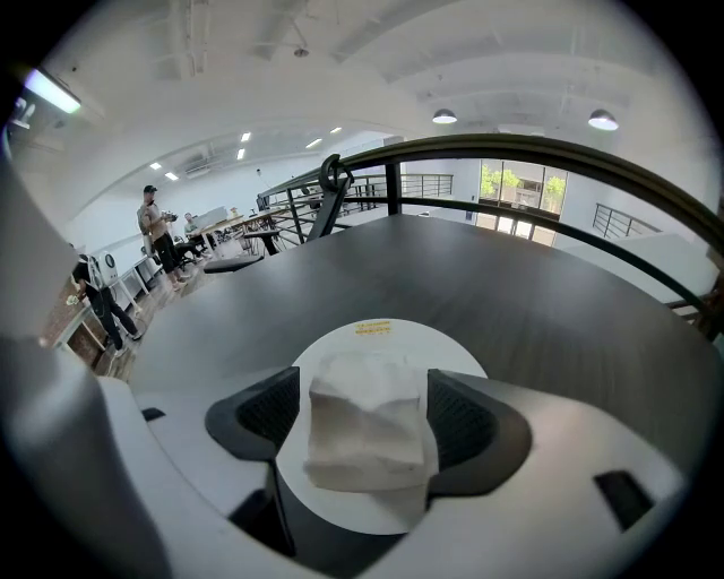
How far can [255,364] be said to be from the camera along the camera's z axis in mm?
159

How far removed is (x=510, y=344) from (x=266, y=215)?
2.03 meters

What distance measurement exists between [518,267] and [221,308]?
550mm

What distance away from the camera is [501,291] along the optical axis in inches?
8.37

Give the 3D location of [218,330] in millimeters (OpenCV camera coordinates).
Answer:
(-208, 60, 204)

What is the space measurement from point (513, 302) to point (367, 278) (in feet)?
0.72

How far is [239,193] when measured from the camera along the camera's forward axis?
551.7cm

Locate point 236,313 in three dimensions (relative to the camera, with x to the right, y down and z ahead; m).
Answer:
(-0.195, 0.038, 0.232)

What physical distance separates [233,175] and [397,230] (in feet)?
26.51

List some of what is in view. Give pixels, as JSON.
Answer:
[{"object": "white folded paper tissue", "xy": [368, 435]}]

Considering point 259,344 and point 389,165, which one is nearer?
point 259,344

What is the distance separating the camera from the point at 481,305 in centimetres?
19.5

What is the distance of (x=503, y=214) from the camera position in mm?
436

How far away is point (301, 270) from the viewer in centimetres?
32.1

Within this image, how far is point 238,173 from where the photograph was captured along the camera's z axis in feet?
16.70

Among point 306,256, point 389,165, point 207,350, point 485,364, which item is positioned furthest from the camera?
point 389,165

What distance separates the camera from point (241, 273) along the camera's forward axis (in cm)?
34.9

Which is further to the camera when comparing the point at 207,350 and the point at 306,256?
the point at 306,256
